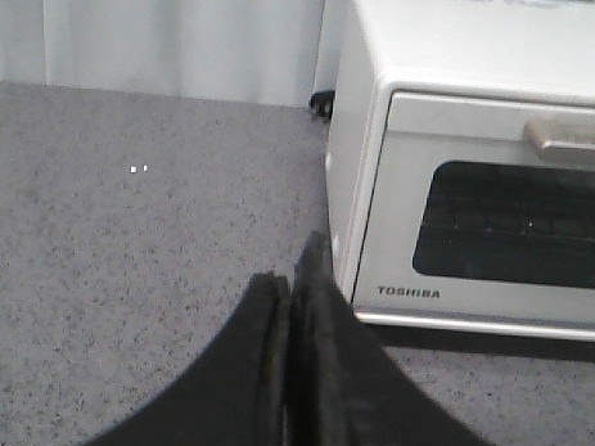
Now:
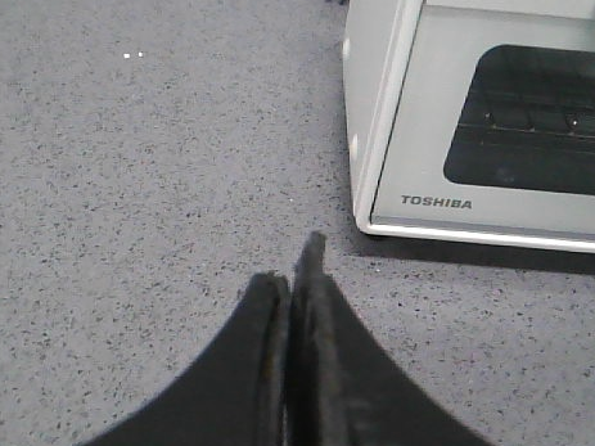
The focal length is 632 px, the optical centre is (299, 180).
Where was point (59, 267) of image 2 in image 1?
[70, 355]
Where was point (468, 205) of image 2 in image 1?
[437, 294]
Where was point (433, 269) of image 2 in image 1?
[410, 354]
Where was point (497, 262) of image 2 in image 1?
[468, 349]
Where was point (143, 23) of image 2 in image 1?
[148, 141]
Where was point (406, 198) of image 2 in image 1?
[382, 289]
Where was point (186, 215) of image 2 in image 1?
[186, 307]
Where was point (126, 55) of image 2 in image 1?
[133, 169]
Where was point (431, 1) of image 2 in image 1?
[391, 128]
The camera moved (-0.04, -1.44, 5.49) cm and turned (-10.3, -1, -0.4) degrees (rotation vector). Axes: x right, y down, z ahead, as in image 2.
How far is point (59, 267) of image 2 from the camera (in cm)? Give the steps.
In image 1: (70, 355)
Lens distortion: small
With the camera's turn undone = (70, 355) rotated by (10.3, 1, 0.4) degrees = (89, 235)
Parallax in y = 235 - 267 = -32 px
Pixels from centre = 235 - 180 = 55 px
Depth = (focal length * move down - pixels from centre * move ahead) / parallax = (632 * (-1.44) - 55 * 5.49) / (-32) = (-910.08 - 301.95) / (-32) = -1212.03 / (-32) = 37.9 cm
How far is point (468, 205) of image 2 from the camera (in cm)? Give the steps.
In image 1: (437, 294)
Lens distortion: small
With the camera's turn undone = (437, 294) rotated by (10.3, 1, 0.4) degrees = (446, 180)
Parallax in y = 180 - 205 = -25 px
Pixels from centre = 180 - 180 = 0 px
Depth = (focal length * move down - pixels from centre * move ahead) / parallax = (632 * (-1.44) - 0 * 5.49) / (-25) = (-910.08 - 0) / (-25) = -910.08 / (-25) = 36.4 cm
